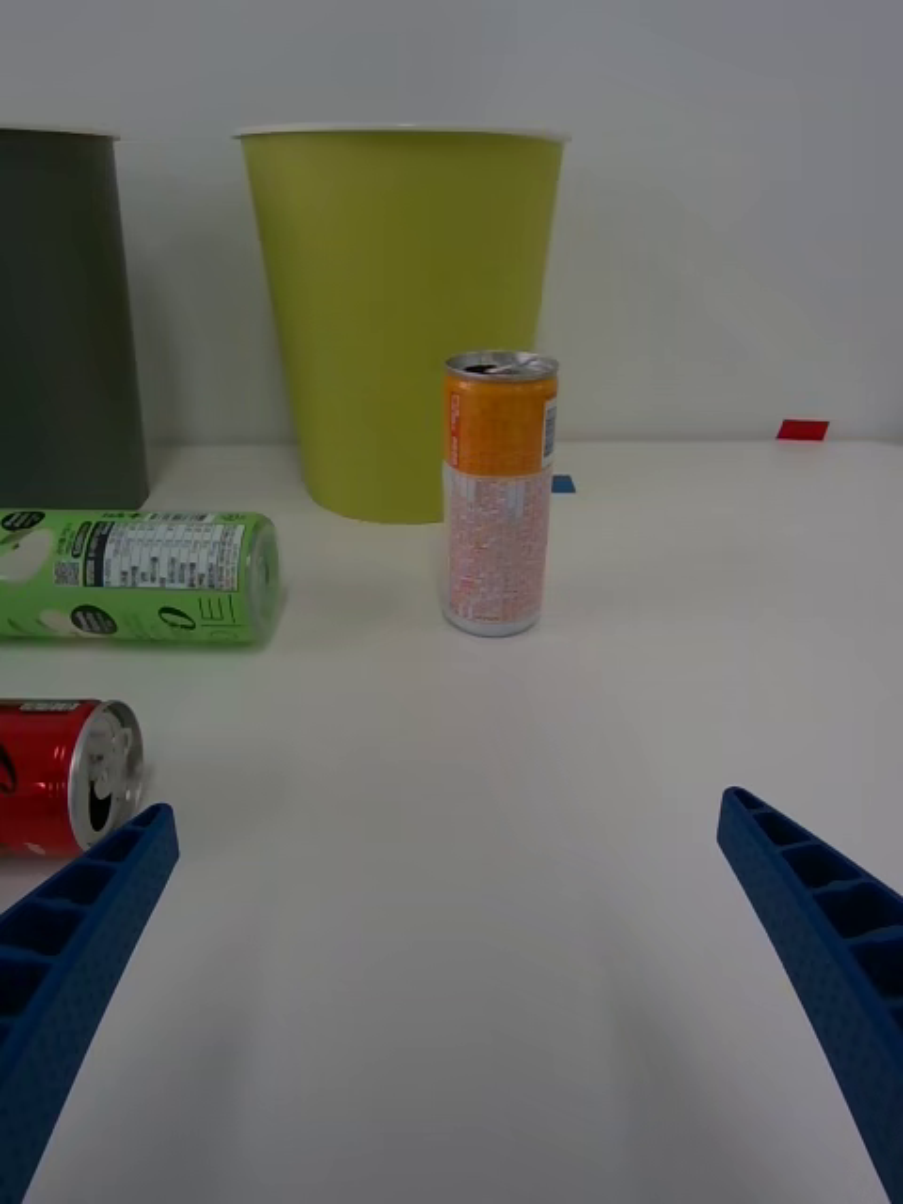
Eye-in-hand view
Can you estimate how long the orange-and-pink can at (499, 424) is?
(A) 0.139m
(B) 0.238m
A

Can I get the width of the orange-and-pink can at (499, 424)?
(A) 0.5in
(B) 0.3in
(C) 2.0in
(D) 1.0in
C

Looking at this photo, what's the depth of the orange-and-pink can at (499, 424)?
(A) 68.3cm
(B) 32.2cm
B

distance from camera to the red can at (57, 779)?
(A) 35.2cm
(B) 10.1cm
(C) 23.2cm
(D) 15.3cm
C

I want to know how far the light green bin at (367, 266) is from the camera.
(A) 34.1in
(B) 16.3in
B

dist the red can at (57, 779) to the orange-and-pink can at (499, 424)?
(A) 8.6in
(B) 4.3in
A

